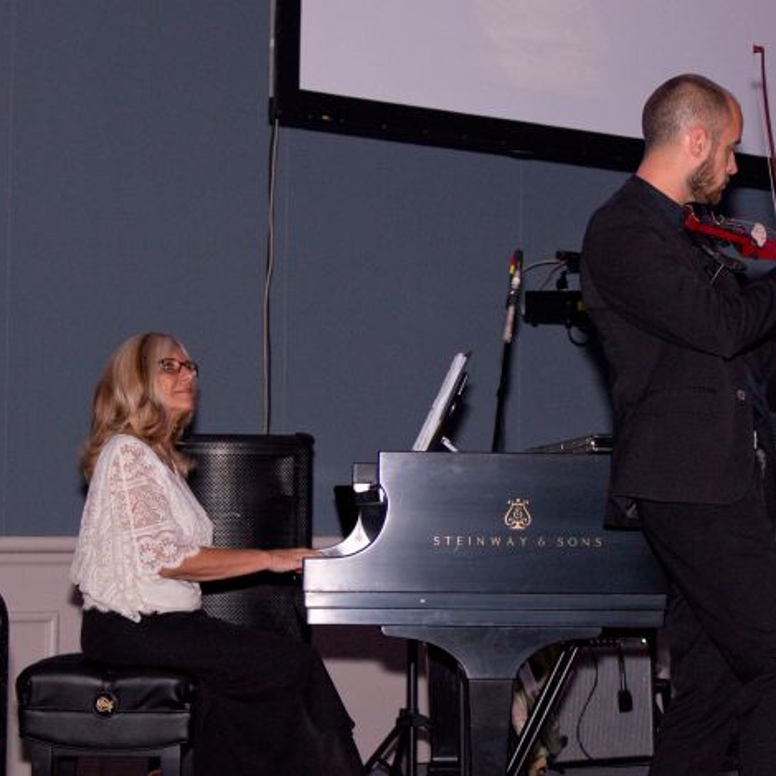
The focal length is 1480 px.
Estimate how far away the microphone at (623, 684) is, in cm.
487.1
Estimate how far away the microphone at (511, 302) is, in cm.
396.5
